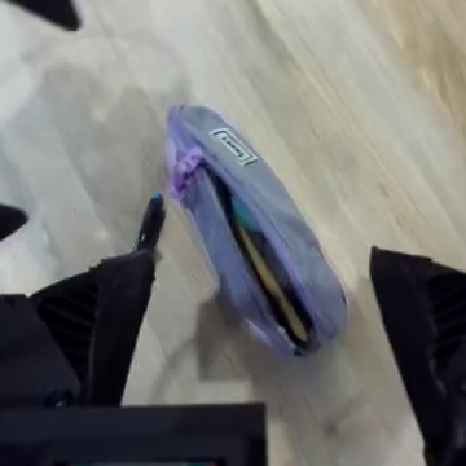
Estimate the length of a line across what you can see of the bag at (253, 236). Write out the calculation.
Physical span ≈ 21.7 cm
Opposite edges: (186, 106), (312, 350)
Apparent span = √((312 - 186)² + (350 - 106)²) = 275 px
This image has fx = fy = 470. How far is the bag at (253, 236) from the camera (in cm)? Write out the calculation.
Depth = focal length × physical span / apparent span = 470 × 21.7 / 275 = 37.1 cm
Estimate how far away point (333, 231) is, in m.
0.417
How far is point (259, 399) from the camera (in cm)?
40.0
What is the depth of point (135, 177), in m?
0.437
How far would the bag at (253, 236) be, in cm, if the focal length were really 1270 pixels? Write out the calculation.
Depth = focal length × physical span / apparent span = 1270 × 21.7 / 275 = 100.2 cm
